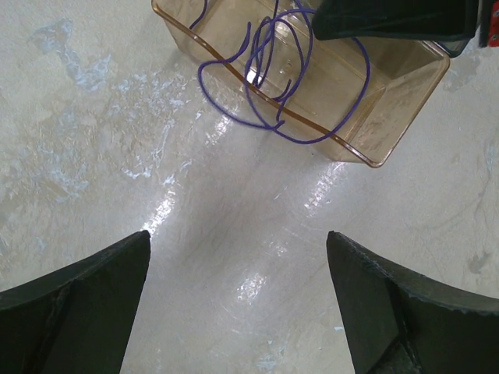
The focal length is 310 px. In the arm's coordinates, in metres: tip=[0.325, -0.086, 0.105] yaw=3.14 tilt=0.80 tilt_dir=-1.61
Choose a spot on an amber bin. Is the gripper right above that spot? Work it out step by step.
Amber bin: pixel (408, 68)
Spot straight below the gripper: (238, 215)
Gap right in the picture ≈ 0.118 m
Gap up in the picture ≈ 0.106 m
Picture right, in the arm's axes = (cos(yaw), sin(yaw)) = (cos(3.14), sin(3.14)) = (-1.000, 0.002)
Picture up, in the arm's axes = (-sin(yaw), cos(yaw)) = (-0.002, -1.000)
Move = gap right × picture right + gap up × picture up = 0.118 × (-1.000, 0.002) + 0.106 × (-0.002, -1.000) = (-0.118, -0.106) m
Goal = tip + move = (0.325, -0.086) + (-0.118, -0.106) = (0.207, -0.192) m
Length of the move = √((-0.118)² + (-0.106)²) = 0.159 m
Lined up (within 0.02 m)? 0.159 ≥ 0.02, so no
